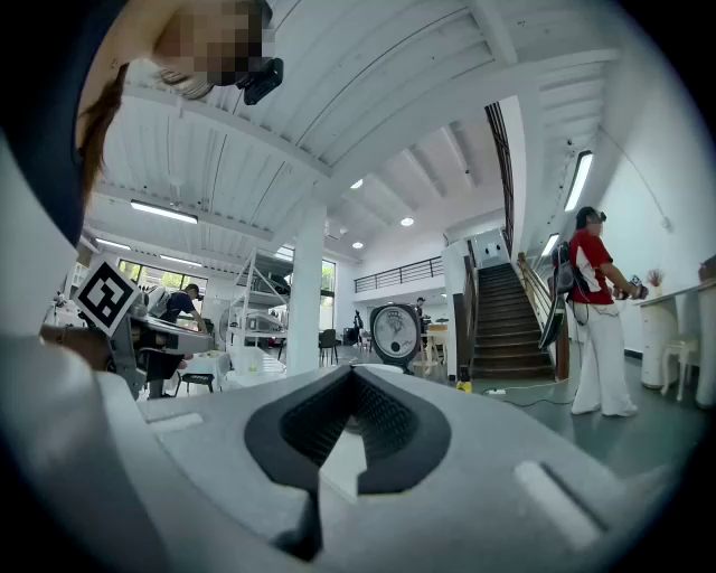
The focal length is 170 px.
Prompt: What depth would a depth sensor at the camera report for the spot at pixel (371, 197)? Round it.
Response: About 5.9 m

Prompt: For this image, determine the depth of the spot at pixel (279, 177). Round it.
Response: About 1.8 m

Prompt: So how far away from us is the spot at pixel (250, 208) in this picture? Round it.
Response: About 2.4 m

Prompt: Which would the camera see as farther away: the spot at pixel (498, 298) or the spot at pixel (295, 181)?
Response: The spot at pixel (498, 298)

Prompt: Relative to the camera, is the spot at pixel (444, 378) nearer than the spot at pixel (253, 294)?
Response: Nope

